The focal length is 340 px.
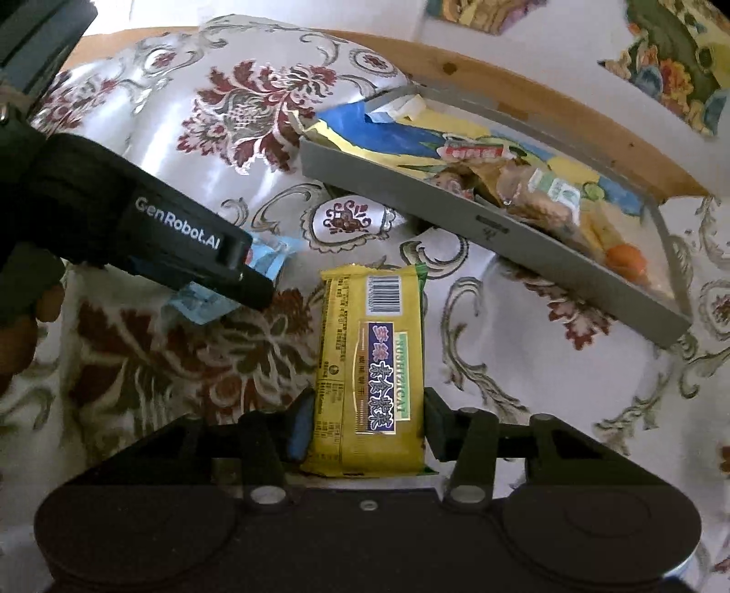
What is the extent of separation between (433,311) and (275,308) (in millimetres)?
98

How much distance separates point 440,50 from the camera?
38.4 cm

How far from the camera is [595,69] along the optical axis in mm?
334

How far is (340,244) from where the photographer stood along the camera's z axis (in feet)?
0.74

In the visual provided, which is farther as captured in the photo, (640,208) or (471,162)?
(640,208)

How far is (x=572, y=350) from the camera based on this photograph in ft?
0.66

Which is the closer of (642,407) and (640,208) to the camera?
(642,407)

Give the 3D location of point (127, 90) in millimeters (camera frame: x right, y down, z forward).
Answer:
(-274, -255, 249)

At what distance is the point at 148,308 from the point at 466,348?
19.6 centimetres

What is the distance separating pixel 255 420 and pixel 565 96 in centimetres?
52.4

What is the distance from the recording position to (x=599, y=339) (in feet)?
0.67

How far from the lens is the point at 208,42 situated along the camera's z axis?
0.28m

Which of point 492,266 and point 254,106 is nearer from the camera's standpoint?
point 492,266

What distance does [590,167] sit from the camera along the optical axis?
1.135 feet

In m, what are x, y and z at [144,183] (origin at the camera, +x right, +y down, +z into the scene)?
(-0.064, -0.037, 0.076)

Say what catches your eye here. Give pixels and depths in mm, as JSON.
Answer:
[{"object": "yellow snack bar", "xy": [372, 365], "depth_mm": 140}, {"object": "shallow grey tray", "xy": [410, 182], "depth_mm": 228}, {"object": "blue packet", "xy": [200, 303], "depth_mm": 173}]

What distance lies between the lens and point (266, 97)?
0.975 ft

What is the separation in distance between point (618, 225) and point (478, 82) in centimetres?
29.7
